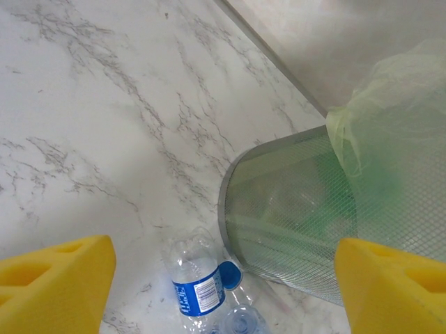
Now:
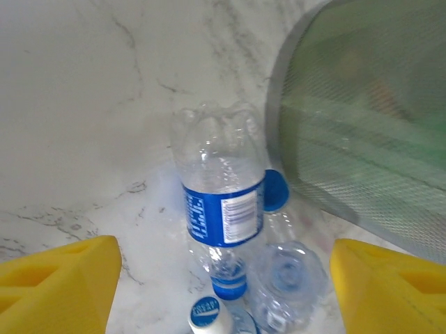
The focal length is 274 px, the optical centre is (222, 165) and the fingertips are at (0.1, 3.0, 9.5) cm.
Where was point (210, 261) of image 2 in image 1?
[196, 329]
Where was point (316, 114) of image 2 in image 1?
[243, 224]
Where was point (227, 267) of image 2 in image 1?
[207, 331]
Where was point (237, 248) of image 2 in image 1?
[210, 315]
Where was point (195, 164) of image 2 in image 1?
[177, 267]
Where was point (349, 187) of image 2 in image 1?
[269, 264]
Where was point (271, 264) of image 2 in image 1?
[230, 321]
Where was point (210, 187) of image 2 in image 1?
[186, 279]
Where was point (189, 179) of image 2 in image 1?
[175, 277]
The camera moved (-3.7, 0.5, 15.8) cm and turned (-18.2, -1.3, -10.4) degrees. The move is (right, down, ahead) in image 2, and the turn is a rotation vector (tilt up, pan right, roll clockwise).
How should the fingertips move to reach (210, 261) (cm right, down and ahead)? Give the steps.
In image 1: (196, 329)
Lens distortion: small
Without the rotation = (196, 329) rotated by (18.2, 1.3, 10.4) degrees = (187, 221)
Parallax in y = 221 - 261 = -40 px
Pixels from centre = 221 - 165 = 56 px
Depth = (focal length × move down - pixels from centre × move ahead) / parallax = (274 × 0.5 - 56 × 15.8) / (-40) = (137 - 884.8) / (-40) = -747.8 / (-40) = 18.7 cm
Right of the camera = (x - centre x) × depth / focal length = (210 - 222) × 18.7 / 274 = -0.8 cm
Down from the camera = (y - centre y) × depth / focal length = (261 - 165) × 18.7 / 274 = 6.6 cm
From the fingertips = (right, down, depth) - fingertips = (-0.8, 6.6, 18.7) - (0.1, 3.0, 9.5) = (-0.9, 3.6, 9.2) cm
If I closed now, would that point be between the fingertips? no
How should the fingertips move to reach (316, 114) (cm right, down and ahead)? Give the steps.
In image 1: (243, 224)
Lens distortion: small
Without the rotation = (243, 224) rotated by (18.2, 1.3, 10.4) degrees = (246, 140)
Parallax in x = 246 - 316 = -70 px
Pixels from centre = 246 - 222 = 24 px
Depth = (focal length × move right - pixels from centre × move ahead) / parallax = (274 × (-3.7) - 24 × 15.8) / (-70) = (-1013.8 - 379.2) / (-70) = -1393 / (-70) = 19.9 cm
Right of the camera = (x - centre x) × depth / focal length = (316 - 222) × 19.9 / 274 = 6.8 cm
Down from the camera = (y - centre y) × depth / focal length = (114 - 165) × 19.9 / 274 = -3.7 cm
From the fingertips = (right, down, depth) - fingertips = (6.8, -3.7, 19.9) - (0.1, 3.0, 9.5) = (6.7, -6.7, 10.4) cm
If I closed now, would that point be between the fingertips? no
